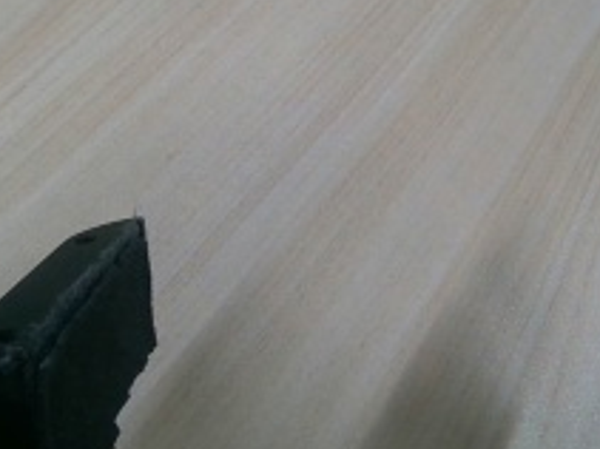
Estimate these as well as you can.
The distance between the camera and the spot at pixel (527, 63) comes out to 0.159 m.
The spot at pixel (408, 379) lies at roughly 0.121 m from the camera.
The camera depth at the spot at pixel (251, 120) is 0.145 m.
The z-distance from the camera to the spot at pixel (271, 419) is 0.116 m.
